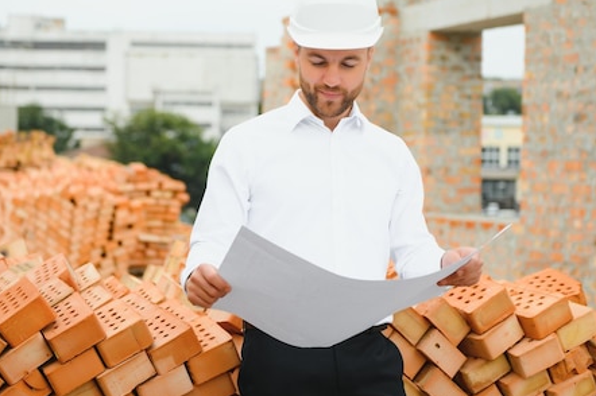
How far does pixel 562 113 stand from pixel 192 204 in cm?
4892

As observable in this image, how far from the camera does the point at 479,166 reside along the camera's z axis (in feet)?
33.5

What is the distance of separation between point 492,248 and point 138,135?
59.0 meters

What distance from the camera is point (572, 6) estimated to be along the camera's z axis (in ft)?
26.1

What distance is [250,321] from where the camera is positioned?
8.27 ft

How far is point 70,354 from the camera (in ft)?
9.50

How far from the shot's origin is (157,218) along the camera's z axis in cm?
1361

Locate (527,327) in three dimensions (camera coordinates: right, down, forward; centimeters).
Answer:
(86, 49, 337)

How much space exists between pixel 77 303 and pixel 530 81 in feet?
21.1

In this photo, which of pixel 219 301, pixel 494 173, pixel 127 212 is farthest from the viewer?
pixel 494 173

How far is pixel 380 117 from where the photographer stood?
1040 centimetres

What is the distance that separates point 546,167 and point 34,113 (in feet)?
242

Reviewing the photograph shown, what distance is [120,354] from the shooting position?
2.96 m

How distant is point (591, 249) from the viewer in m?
7.84

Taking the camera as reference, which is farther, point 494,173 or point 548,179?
point 494,173

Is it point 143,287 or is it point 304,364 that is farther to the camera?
point 143,287

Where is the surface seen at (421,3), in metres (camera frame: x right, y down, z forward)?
(1.41, -2.23, 10.06)

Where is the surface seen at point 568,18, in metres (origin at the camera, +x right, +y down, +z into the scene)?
(2.44, -1.62, 7.99)

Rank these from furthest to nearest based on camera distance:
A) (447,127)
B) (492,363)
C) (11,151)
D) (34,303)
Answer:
(11,151)
(447,127)
(492,363)
(34,303)

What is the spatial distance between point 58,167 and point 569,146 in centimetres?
1744

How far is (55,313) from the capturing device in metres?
3.00

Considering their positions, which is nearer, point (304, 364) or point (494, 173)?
point (304, 364)

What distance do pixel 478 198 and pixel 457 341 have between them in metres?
7.10
